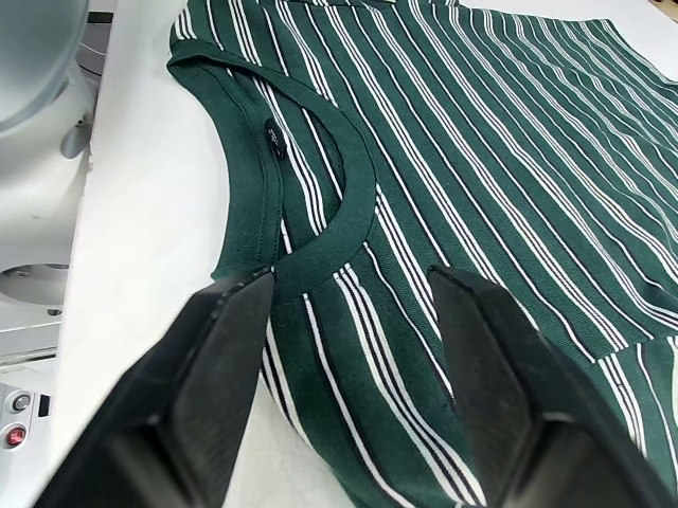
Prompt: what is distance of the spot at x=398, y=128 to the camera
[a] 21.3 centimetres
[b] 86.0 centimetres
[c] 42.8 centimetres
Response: a

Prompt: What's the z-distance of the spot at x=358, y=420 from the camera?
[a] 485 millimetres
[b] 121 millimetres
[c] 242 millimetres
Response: b

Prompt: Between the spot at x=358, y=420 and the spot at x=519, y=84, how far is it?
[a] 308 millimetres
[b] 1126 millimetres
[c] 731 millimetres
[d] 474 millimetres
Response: a

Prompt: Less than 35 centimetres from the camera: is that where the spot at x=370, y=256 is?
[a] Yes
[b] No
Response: a

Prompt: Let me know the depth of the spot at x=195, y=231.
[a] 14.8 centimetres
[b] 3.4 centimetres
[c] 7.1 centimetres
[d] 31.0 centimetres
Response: a

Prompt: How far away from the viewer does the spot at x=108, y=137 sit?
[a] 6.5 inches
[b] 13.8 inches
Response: a

